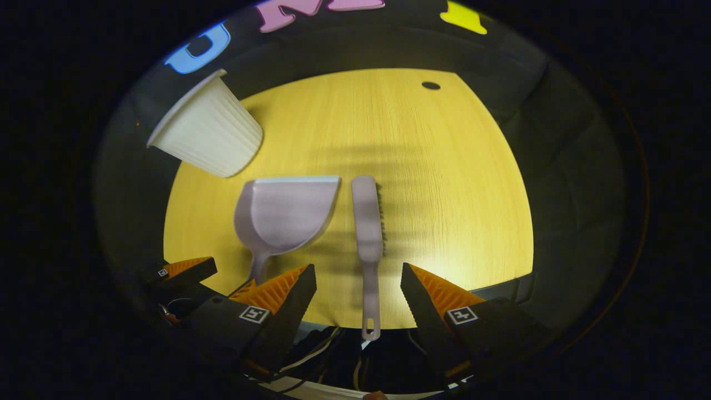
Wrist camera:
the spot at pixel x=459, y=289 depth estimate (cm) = 9
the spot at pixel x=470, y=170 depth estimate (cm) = 22
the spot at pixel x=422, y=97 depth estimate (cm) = 26
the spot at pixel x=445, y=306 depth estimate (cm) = 8
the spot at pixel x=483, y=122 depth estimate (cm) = 23
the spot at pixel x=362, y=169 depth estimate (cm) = 24
